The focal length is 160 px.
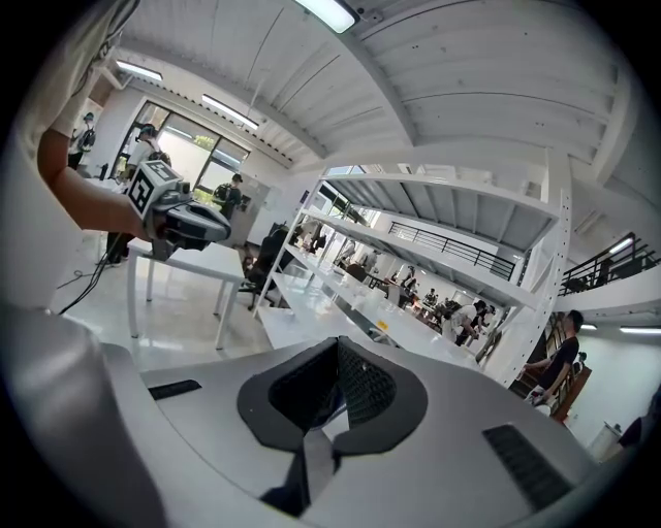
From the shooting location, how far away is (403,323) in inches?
33.82

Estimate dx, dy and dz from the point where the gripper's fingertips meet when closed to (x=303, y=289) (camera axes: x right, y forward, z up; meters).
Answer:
(-0.394, 1.651, -0.252)

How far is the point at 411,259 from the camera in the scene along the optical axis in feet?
3.952

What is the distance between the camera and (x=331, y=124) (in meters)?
1.958

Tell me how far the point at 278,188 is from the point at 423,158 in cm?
404.7

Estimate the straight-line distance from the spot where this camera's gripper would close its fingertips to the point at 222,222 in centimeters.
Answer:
25.3

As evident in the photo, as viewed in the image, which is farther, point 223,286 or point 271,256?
point 271,256

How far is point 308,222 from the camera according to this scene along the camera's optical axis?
5.253 m

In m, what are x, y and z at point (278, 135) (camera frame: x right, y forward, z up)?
(-1.363, 2.866, 2.907)

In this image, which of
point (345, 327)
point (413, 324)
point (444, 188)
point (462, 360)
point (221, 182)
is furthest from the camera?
point (221, 182)

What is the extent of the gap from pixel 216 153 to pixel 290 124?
267.8 cm

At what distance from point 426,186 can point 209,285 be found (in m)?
2.679

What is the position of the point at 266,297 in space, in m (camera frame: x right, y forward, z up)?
(-1.074, 2.219, -0.527)

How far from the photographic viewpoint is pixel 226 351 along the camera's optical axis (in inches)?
43.88

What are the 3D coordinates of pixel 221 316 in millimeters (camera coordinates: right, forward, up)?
(-1313, 1477, -603)

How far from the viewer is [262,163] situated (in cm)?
372.2

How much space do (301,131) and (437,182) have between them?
2.803m

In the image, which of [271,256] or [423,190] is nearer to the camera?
[423,190]

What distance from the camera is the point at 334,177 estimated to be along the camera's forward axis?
143.3 centimetres

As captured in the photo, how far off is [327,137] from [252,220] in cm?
283.1

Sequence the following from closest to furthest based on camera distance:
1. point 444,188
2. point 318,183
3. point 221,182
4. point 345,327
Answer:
point 444,188, point 345,327, point 318,183, point 221,182

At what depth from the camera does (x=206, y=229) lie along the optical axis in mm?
195

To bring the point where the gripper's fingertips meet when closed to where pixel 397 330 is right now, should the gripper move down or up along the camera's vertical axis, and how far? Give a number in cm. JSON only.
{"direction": "down", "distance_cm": 27.3}

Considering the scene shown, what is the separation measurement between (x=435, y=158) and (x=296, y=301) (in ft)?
6.656

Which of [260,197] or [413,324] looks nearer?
[413,324]

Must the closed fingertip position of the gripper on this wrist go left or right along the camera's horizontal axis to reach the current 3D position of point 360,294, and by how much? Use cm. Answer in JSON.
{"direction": "right", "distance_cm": 15.6}

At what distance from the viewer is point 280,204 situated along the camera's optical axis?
432.1cm
